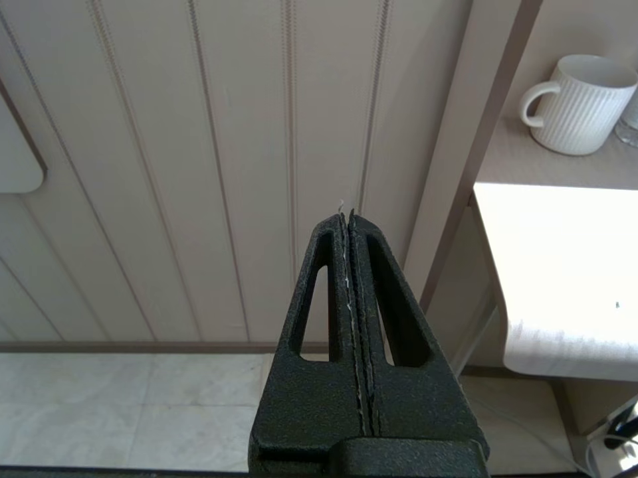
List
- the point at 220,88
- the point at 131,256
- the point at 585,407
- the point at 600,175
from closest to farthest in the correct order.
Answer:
the point at 600,175
the point at 220,88
the point at 131,256
the point at 585,407

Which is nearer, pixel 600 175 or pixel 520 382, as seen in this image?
pixel 600 175

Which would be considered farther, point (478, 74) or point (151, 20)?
point (151, 20)

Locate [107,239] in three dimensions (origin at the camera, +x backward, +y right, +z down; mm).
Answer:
(-870, -431, 2)

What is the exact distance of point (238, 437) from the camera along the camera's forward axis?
3.400 feet

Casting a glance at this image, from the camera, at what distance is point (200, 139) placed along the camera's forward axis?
0.705 m

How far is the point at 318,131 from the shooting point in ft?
2.299

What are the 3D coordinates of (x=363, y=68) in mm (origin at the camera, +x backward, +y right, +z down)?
(-627, 62, -245)

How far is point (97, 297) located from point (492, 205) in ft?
2.945

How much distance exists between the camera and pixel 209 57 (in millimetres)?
608

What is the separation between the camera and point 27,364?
114.9cm

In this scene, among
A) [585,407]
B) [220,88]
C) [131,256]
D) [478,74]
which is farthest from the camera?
[585,407]

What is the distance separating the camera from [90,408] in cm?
107.2

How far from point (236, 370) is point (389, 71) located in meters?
0.854

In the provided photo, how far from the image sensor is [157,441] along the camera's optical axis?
1.022 meters

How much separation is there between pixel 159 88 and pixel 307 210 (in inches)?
13.07

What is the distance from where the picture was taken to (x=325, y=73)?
24.88 inches

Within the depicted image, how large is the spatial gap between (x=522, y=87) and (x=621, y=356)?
1.255ft

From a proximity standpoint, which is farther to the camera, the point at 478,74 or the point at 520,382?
the point at 520,382

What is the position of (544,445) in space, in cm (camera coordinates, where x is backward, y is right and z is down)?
(-104.8, 54.2, 49.7)

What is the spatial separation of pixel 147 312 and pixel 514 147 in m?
0.885

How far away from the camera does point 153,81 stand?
632 mm

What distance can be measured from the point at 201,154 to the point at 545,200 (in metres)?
0.518
